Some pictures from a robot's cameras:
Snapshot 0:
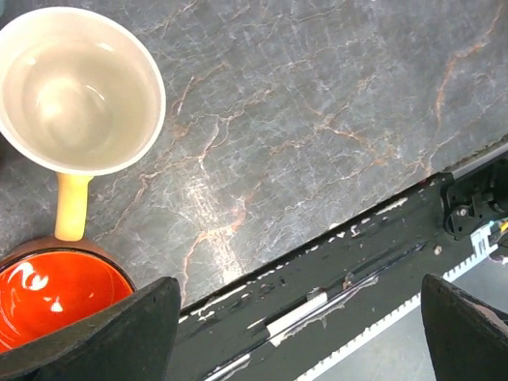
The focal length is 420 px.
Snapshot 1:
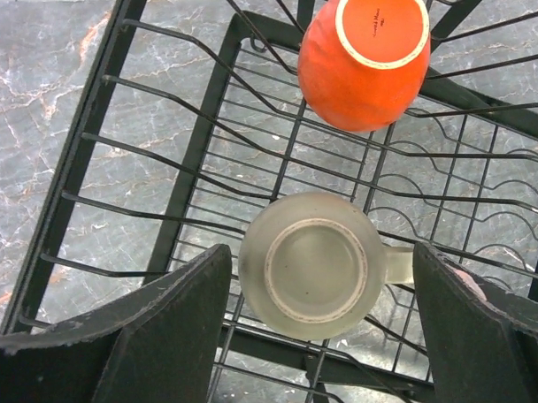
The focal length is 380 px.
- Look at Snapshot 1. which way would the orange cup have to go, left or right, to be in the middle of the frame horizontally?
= left
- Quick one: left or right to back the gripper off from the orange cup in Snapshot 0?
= right
